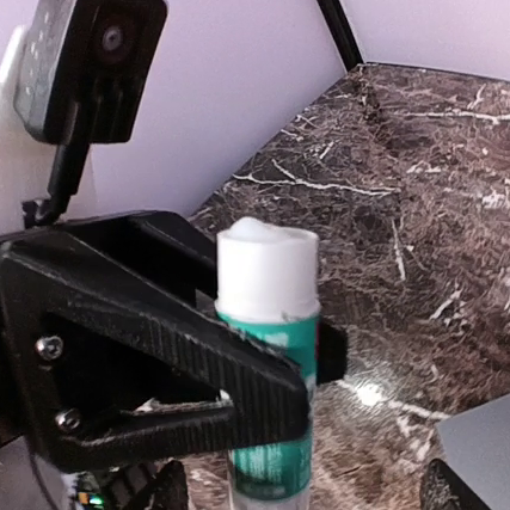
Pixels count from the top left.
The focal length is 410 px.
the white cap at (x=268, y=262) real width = 2.1 centimeters
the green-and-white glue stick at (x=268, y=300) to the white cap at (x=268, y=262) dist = 0.8 centimeters
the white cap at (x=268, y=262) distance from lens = 8.0 centimeters
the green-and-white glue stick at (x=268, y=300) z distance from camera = 8.1 centimeters
